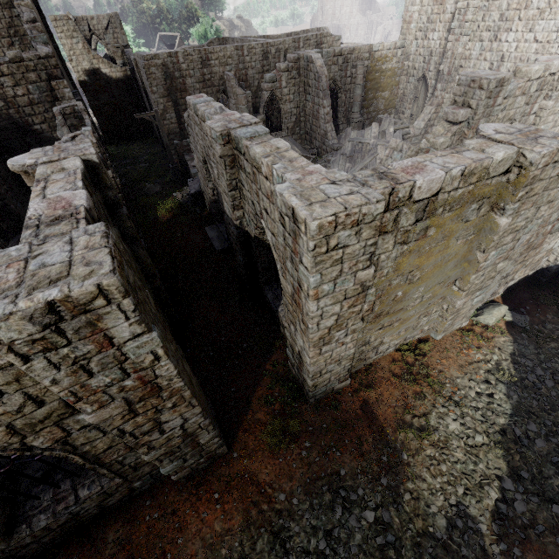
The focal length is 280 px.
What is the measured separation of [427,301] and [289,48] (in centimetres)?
2488

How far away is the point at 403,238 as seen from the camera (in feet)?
18.0

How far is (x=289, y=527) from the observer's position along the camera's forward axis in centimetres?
610

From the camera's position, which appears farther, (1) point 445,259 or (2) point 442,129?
(2) point 442,129

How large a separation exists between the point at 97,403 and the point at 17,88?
2054cm

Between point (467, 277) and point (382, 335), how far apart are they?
8.73 feet

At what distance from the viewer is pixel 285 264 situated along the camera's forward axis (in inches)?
221

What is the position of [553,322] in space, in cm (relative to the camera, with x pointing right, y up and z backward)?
(905, -143, -924)

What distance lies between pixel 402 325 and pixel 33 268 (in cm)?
799

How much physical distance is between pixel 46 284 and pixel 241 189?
624 cm

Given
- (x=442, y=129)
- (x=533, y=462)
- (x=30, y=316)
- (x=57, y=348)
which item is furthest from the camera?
(x=442, y=129)

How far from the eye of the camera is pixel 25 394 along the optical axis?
3.63 meters

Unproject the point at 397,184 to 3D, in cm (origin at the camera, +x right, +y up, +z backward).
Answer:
(194, 155, -457)

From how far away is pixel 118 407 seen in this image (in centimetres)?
411

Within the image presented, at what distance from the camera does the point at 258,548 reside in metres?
5.90

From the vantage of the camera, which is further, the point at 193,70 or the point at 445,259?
the point at 193,70

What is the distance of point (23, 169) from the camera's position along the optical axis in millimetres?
5840

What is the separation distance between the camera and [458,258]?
6.88m

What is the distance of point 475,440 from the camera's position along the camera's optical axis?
6930 mm

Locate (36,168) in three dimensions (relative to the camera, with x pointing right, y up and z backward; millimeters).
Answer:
(-4967, 2274, -5707)

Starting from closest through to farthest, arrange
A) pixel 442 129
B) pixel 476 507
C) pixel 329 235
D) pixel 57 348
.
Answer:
pixel 57 348 < pixel 329 235 < pixel 476 507 < pixel 442 129

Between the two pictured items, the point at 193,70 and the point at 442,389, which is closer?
the point at 442,389

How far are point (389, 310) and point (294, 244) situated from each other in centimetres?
377
